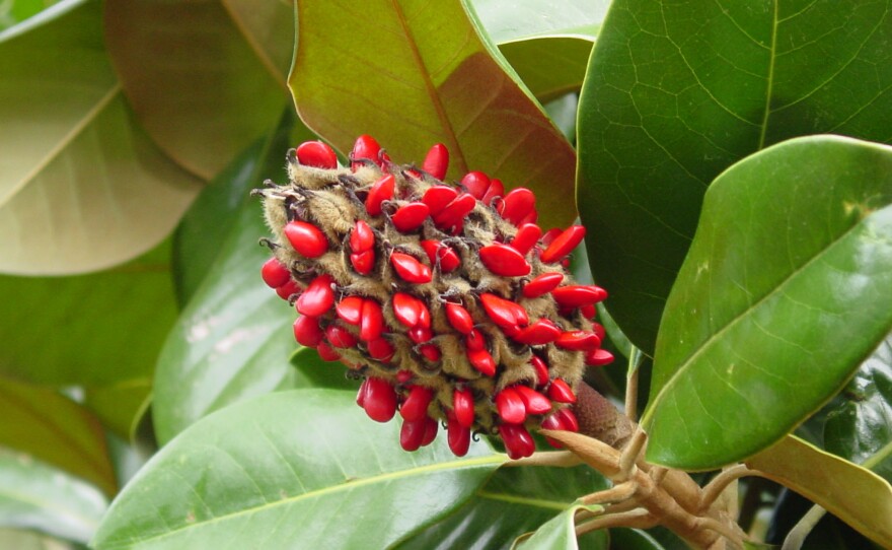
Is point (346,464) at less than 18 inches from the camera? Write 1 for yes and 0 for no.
1
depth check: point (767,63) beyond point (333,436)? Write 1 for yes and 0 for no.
0
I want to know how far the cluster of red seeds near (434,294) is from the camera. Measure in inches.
Approximately 11.4 inches
